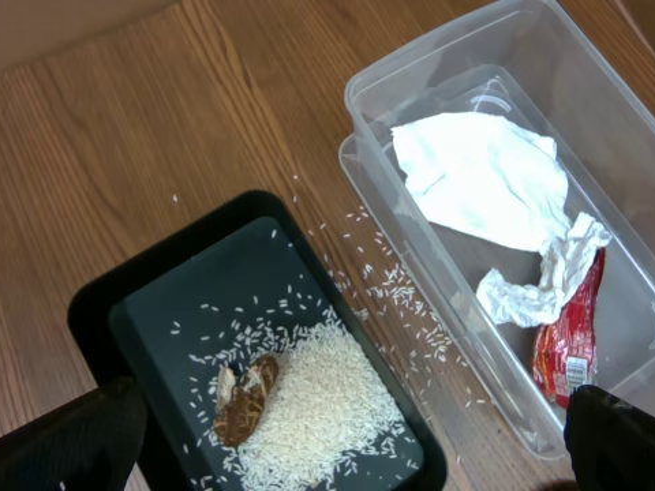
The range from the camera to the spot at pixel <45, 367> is 38 cm.
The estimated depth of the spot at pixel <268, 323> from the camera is 38 cm.
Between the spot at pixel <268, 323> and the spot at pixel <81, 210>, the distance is 20 cm.
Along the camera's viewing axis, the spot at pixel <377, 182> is 38 cm out.
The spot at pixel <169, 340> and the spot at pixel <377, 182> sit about 22 cm from each other.
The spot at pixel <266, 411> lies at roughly 36 cm from the camera.
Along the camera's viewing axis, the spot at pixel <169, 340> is 38 cm out.
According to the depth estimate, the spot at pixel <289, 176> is 41 cm from the camera.
